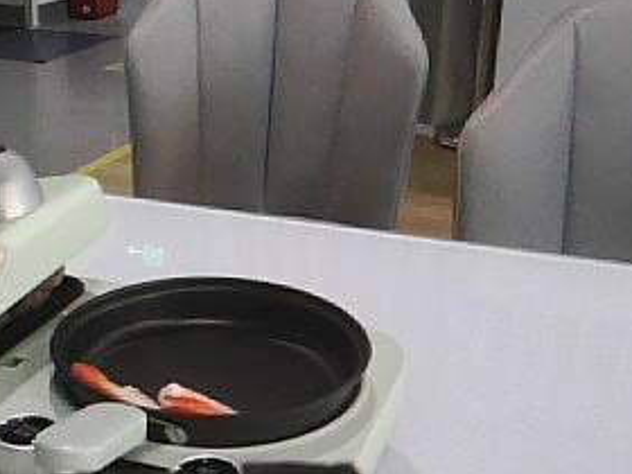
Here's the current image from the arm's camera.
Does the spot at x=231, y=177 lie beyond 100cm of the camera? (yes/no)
Yes
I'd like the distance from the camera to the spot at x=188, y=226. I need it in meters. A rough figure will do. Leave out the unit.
0.96
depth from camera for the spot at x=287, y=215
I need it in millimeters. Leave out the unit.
1922
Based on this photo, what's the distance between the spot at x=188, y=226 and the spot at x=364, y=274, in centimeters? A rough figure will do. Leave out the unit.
17
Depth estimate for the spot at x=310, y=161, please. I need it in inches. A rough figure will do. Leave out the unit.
74
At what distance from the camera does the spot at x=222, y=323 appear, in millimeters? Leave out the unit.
634
